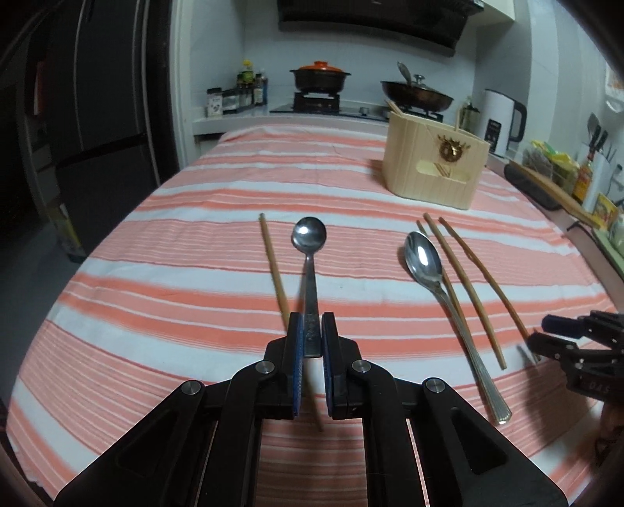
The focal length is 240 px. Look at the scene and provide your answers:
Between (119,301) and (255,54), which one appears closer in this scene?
(119,301)

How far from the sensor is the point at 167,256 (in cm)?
22.2

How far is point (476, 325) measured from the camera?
0.558 feet

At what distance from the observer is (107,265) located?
205mm

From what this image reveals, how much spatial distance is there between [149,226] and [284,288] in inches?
8.30

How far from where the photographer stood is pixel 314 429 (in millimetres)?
114

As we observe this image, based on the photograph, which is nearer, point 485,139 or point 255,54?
point 485,139

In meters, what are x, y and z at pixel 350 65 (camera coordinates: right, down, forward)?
(0.207, -0.977, 0.921)

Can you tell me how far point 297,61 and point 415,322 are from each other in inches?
51.19

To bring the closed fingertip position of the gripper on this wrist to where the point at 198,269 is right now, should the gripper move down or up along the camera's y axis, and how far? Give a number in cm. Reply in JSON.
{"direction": "up", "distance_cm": 2.4}

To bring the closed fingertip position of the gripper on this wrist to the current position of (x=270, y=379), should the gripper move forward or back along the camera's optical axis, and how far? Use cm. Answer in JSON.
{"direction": "back", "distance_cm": 5.8}

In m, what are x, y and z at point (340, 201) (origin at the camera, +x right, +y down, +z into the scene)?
(0.042, -0.078, 0.322)

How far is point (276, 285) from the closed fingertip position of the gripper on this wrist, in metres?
0.077

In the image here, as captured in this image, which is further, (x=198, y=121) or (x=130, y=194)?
(x=130, y=194)

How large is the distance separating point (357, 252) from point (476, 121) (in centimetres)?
125.7

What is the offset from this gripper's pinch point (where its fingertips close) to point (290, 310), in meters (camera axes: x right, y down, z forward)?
(-0.015, 0.006, 0.052)

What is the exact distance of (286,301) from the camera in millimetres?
189

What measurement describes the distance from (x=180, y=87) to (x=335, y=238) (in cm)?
70.6

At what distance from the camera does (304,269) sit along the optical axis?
217mm

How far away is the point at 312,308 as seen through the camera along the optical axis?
0.153 m

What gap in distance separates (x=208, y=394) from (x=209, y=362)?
8.7 centimetres

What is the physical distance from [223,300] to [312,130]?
1.942ft

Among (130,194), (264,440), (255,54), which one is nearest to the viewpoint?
(264,440)

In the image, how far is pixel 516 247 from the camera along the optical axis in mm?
270

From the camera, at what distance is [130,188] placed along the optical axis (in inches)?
29.04

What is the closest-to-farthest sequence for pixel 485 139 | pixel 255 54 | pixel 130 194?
pixel 485 139
pixel 130 194
pixel 255 54

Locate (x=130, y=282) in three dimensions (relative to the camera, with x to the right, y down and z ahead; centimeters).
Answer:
(-17.6, 2.4, 18.8)
